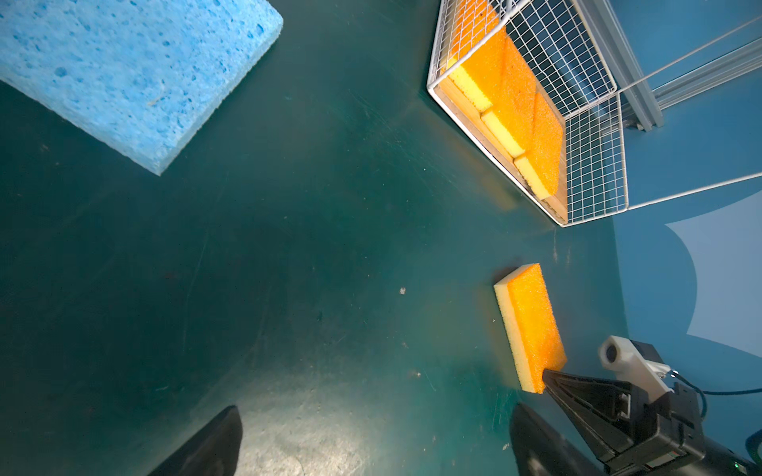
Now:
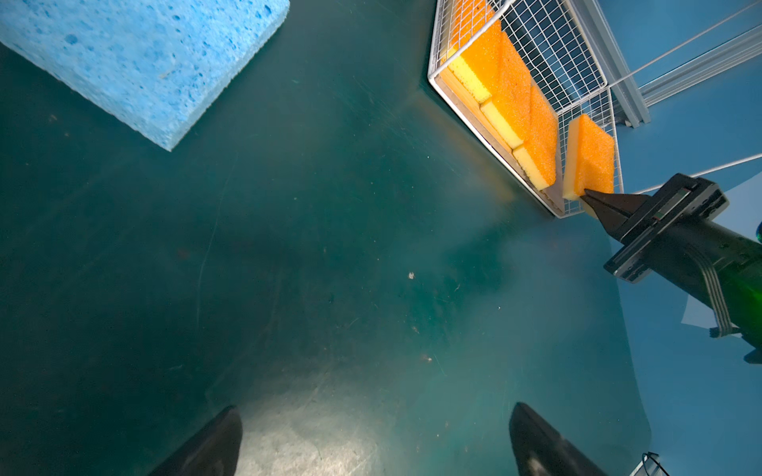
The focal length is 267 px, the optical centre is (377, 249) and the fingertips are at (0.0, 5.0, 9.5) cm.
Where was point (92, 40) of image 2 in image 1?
[82, 71]
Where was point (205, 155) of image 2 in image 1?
[195, 178]
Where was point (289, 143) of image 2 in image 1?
[281, 161]
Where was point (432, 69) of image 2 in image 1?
[431, 78]
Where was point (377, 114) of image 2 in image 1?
[372, 127]
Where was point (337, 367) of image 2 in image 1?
[323, 384]
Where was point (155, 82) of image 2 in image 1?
[144, 110]
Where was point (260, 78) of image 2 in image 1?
[252, 96]
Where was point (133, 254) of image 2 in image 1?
[122, 278]
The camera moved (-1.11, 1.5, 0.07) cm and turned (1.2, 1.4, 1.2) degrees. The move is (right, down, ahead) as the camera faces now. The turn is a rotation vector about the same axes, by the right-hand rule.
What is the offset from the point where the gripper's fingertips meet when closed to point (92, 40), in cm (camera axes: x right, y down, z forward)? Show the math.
Same point in image 1: (82, 71)
Lens distortion: small
Corrected for the turn = (82, 71) rotated by (-1.2, -1.4, -1.2) degrees = (68, 80)
Shift in y = 80 - 40 = 40 px
Pixels from centre = 80 - 249 = -169 px
Depth = (focal length * move down - pixels from centre * move ahead) / shift = (267 * 1.5 - (-169) * 0.07) / 40 = (400.5 - (-11.83)) / 40 = 412.33 / 40 = 10.3 cm
Right of the camera ≈ -11.0 cm
Down from the camera ≈ -7.6 cm
From the fingertips = (right, down, depth) - fingertips = (-11.0, -7.6, 10.3) - (0.0, 5.0, 9.5) = (-11.0, -12.6, 0.8) cm
Is that point where the fingertips would close? no
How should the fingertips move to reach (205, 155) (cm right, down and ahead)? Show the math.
Same point in image 1: (195, 178)
Lens distortion: small
Corrected for the turn = (195, 178) rotated by (-1.2, -1.4, -1.2) degrees = (185, 187)
Shift in y = 187 - 155 = 32 px
Pixels from centre = 187 - 249 = -62 px
Depth = (focal length * move down - pixels from centre * move ahead) / shift = (267 * 1.5 - (-62) * 0.07) / 32 = (400.5 - (-4.34)) / 32 = 404.84 / 32 = 12.7 cm
Right of the camera ≈ -8.2 cm
Down from the camera ≈ -4.2 cm
From the fingertips = (right, down, depth) - fingertips = (-8.2, -4.2, 12.7) - (0.0, 5.0, 9.5) = (-8.2, -9.2, 3.2) cm
Is that point where the fingertips would close? no
